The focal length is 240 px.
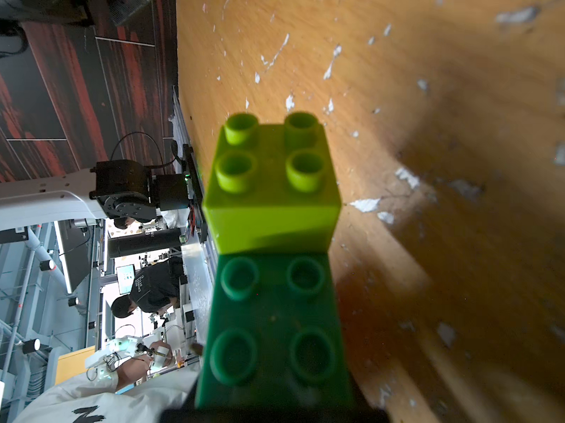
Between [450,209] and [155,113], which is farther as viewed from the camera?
[155,113]

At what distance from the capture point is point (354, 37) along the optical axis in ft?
0.28

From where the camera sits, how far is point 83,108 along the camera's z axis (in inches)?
22.23

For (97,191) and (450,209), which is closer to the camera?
(450,209)

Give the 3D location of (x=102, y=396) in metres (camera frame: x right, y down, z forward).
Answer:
(-0.631, 0.601, 0.786)

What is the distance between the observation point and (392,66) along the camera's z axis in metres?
0.07

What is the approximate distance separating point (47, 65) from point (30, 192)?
1.178ft

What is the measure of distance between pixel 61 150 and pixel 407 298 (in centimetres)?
87.3

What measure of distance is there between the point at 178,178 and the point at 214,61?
229 millimetres

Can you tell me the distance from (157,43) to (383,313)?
670 mm

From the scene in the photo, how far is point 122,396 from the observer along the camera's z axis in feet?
2.59

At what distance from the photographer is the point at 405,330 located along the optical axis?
84mm

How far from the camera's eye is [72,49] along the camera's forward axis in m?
0.47

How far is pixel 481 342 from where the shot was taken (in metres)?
0.07

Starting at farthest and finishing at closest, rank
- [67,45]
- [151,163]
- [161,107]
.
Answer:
[151,163] > [161,107] > [67,45]

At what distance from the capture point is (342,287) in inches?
4.31

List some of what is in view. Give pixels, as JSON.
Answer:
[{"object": "teal crossbar", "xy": [275, 330]}, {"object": "lime brick", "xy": [271, 183]}]

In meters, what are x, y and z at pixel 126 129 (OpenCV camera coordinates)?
(-0.450, -0.222, 0.651)
